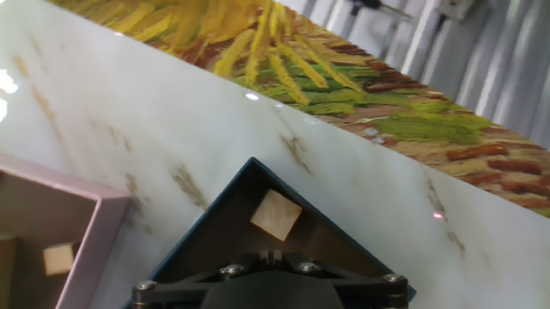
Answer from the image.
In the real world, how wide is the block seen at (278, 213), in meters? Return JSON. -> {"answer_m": 0.030}
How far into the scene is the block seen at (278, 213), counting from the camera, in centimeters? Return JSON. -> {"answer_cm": 30.0}
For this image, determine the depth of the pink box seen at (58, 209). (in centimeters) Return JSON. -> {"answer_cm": 31.1}
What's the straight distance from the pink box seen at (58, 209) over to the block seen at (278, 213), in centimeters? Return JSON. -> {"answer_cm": 17.6}
